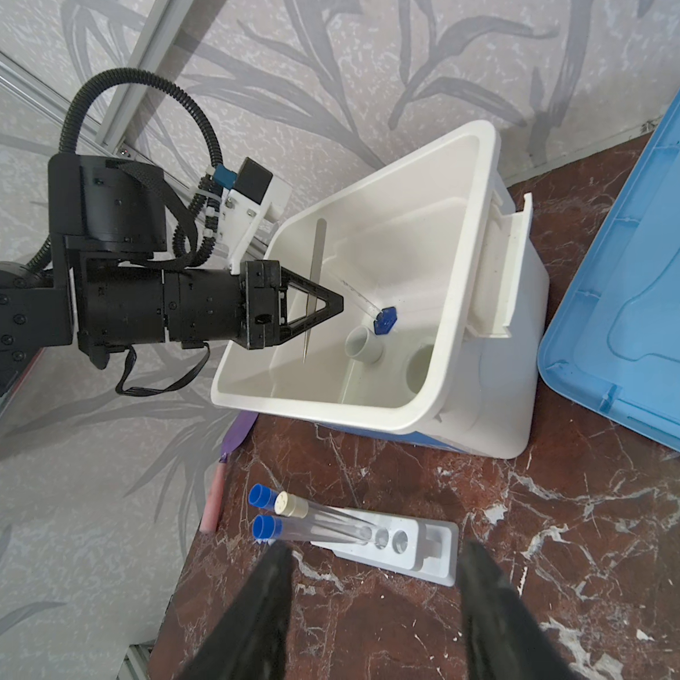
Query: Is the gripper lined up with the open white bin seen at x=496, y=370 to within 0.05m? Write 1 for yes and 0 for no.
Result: 0
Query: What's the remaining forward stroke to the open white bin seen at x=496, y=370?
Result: Something like 19.0cm.
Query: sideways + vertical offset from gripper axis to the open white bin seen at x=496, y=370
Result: The gripper should go 9.8cm right and 6.8cm down.
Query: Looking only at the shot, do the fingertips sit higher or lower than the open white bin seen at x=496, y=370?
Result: The fingertips are lower in the shot.
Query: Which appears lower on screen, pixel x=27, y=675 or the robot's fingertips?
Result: Pixel x=27, y=675 is lower in the image.
